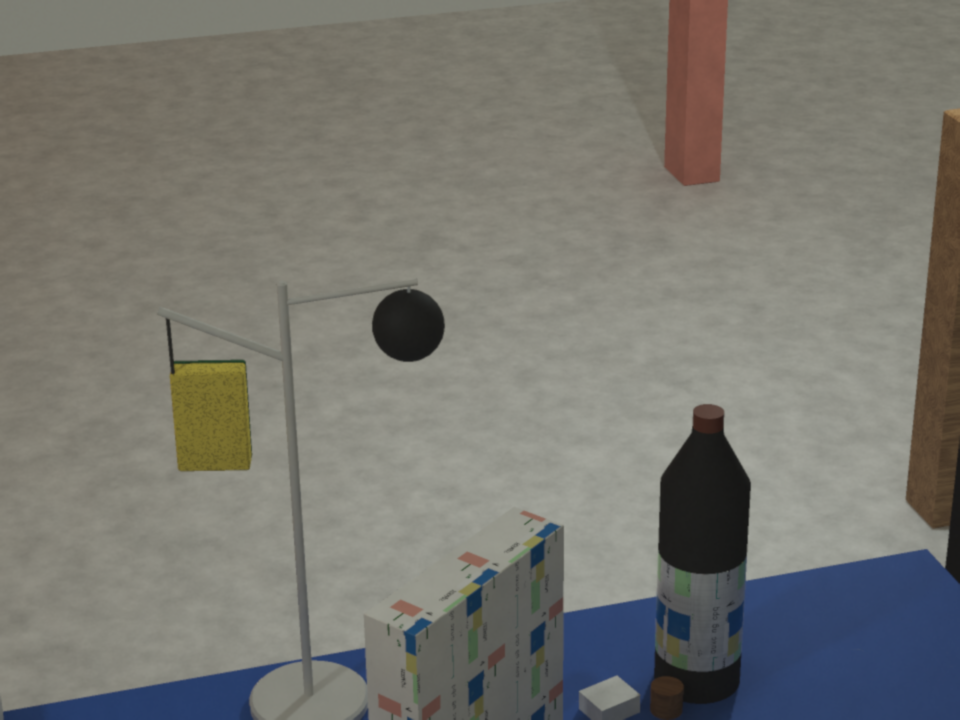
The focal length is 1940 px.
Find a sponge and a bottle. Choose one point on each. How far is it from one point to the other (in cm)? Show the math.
Sponge: pixel (211, 415), depth ≈ 180.9 cm
Bottle: pixel (702, 563), depth ≈ 187.9 cm
Difference across the image ≈ 48.8 cm
Depth difference = 187.9 - 180.9 = 7.0 cm
Straight-line distance = √(difference across the image² + depth difference²) = √(48.8² + 7.0²) = 49.3 cm
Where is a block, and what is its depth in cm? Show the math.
Position in the image: (609, 700)
Edge pixels: (579, 698), (639, 698)
Apparent size = 639 - 579 = 60 px
Real size ≈ 6.0 cm
Distance from the camera = focal length × real size / apparent size = 1940 × 6.0 / 60 = 194.0 cm
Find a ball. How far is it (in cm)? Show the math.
Position in the image: (408, 325)
Edge pixels: (372, 325), (444, 325)
Apparent size = 444 - 372 = 72 px
Real size ≈ 6.5 cm
Distance from the camera = focal length × real size / apparent size = 1940 × 6.5 / 72 = 175.1 cm
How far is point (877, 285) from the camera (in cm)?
430.7
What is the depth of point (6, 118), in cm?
537.0
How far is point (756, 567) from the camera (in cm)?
329.6
